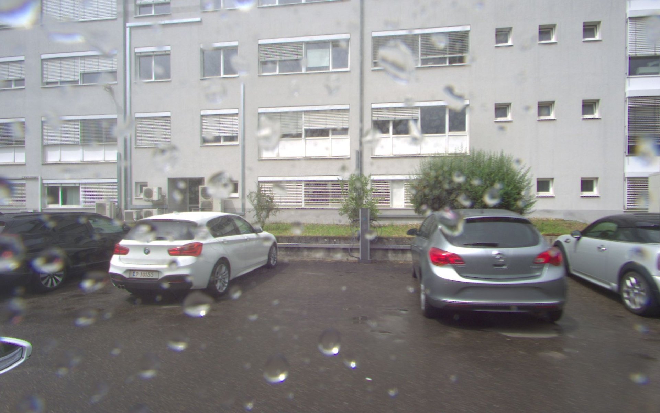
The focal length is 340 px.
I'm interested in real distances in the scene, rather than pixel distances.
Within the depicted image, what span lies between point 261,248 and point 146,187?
37.0 feet

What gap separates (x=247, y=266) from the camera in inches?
276

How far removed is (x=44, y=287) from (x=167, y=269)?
3029 millimetres

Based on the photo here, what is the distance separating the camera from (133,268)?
17.4 feet

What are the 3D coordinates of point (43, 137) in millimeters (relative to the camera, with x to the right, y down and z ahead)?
(-14673, -3710, 17233)

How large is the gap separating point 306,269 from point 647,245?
6247 millimetres

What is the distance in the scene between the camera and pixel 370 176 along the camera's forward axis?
593 inches

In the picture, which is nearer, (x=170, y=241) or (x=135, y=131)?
(x=170, y=241)

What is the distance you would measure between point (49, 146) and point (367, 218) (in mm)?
18048

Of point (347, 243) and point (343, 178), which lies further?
point (343, 178)

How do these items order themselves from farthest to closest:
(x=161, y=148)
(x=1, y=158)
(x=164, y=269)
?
(x=1, y=158), (x=161, y=148), (x=164, y=269)

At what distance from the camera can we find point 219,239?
19.6ft

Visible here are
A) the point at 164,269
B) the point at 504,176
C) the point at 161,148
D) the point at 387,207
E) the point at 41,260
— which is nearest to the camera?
the point at 164,269

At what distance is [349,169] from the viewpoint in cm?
1519

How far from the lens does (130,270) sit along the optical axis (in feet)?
17.4

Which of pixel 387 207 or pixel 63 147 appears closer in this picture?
pixel 387 207

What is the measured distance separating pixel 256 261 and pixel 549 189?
42.7 feet

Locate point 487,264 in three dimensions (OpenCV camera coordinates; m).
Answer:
(1.93, 0.61, 4.15)

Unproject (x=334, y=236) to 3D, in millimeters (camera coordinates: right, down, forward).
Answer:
(117, 672, 9802)

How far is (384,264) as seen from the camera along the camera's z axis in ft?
29.6

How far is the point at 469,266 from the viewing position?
4199mm

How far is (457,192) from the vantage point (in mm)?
10198

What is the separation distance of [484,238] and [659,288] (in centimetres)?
263
